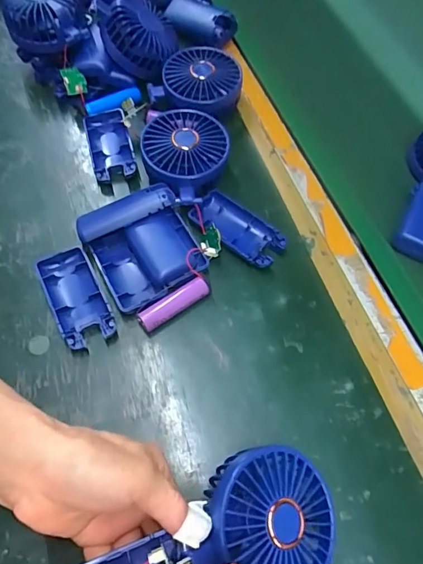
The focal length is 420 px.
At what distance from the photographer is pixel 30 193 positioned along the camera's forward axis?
16.84 inches

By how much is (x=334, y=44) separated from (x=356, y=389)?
27.36 inches

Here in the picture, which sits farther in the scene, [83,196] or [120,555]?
[83,196]

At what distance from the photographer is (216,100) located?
44.4 centimetres

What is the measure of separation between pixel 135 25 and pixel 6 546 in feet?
1.620

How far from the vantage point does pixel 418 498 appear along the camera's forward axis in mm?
313

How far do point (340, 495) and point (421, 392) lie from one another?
11.0 centimetres

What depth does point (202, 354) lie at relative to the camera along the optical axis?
0.358m

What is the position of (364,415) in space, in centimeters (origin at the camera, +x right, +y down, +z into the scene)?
(12.4, 10.8, 34.0)

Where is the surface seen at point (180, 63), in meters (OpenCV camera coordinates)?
(-0.035, -0.245, 0.468)

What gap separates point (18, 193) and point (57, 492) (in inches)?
12.22

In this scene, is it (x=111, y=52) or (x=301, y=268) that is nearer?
(x=301, y=268)

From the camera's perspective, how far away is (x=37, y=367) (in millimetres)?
346

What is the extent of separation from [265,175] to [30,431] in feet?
1.092

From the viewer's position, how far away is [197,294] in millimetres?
367

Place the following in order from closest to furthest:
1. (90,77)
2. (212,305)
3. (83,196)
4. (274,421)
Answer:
1. (274,421)
2. (212,305)
3. (83,196)
4. (90,77)

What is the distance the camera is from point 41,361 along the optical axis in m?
0.348

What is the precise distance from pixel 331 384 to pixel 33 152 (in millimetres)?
384

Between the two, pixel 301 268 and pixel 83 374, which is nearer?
pixel 83 374

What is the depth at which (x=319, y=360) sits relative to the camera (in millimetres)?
355

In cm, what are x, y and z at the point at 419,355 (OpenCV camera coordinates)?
(18.2, 6.4, 36.5)

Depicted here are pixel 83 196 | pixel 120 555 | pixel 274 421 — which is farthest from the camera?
pixel 83 196

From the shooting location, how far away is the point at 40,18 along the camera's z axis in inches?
18.24
